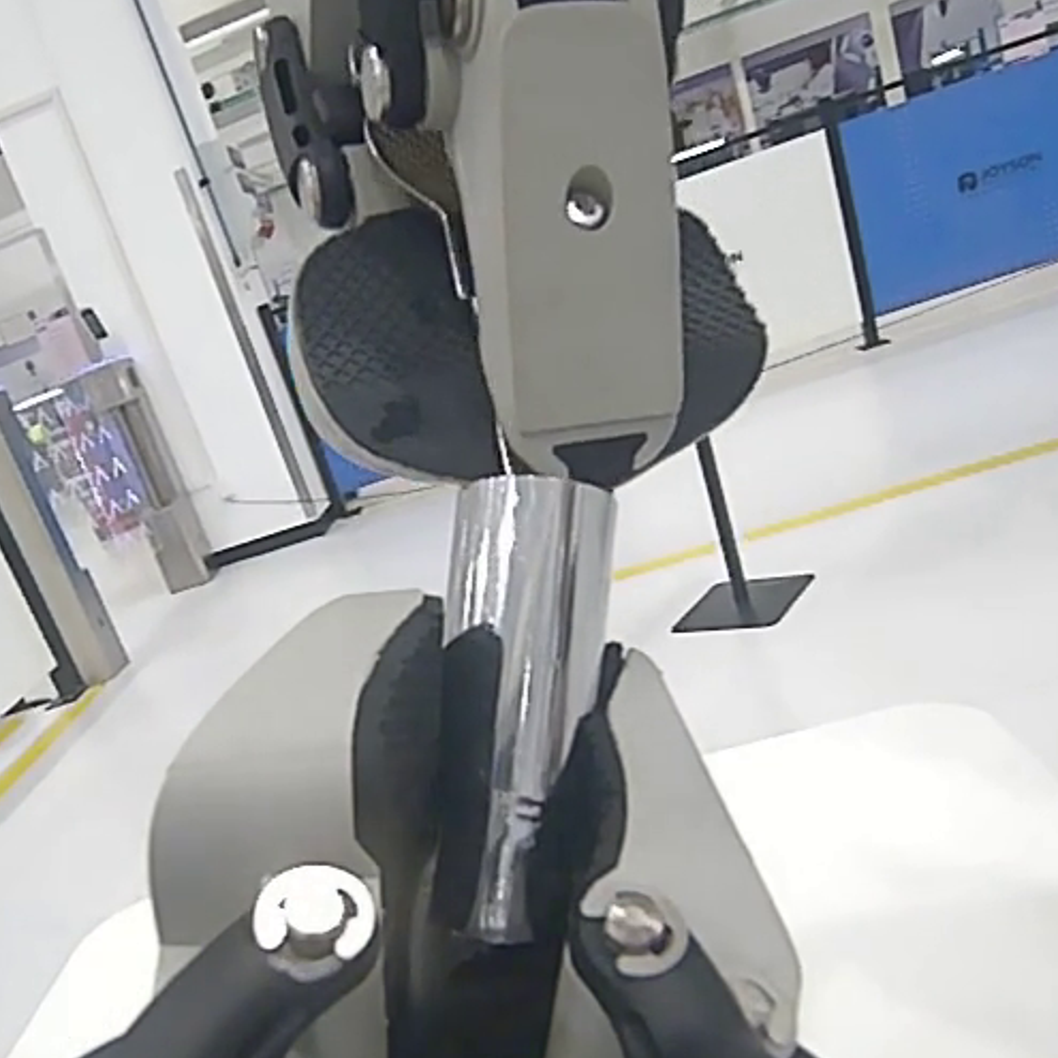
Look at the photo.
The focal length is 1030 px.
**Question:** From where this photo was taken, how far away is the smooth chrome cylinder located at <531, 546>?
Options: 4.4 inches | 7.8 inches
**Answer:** 4.4 inches

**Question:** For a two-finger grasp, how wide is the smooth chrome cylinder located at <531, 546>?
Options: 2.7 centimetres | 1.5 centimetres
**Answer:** 1.5 centimetres

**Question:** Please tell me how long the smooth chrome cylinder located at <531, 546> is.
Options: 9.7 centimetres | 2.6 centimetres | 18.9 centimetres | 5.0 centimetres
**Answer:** 5.0 centimetres

